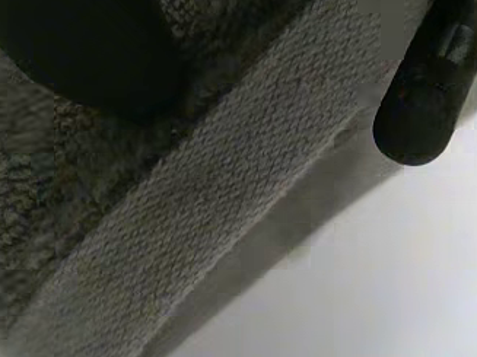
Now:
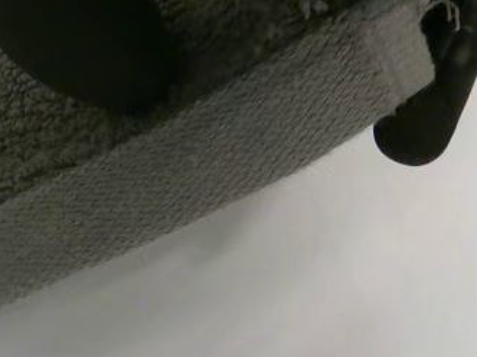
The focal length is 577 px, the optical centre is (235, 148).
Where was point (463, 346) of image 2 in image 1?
out of view
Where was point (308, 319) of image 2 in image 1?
out of view
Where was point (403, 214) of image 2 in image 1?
out of view
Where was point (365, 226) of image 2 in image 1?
out of view
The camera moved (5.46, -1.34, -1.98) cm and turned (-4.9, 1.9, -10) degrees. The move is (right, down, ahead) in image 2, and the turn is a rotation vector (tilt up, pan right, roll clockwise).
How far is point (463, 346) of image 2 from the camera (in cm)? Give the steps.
Same point in image 1: out of view, so can't triangulate
Depth ≈ 25.5 cm
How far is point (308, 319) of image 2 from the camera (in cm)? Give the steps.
Same point in image 1: out of view, so can't triangulate
Depth ≈ 21.2 cm
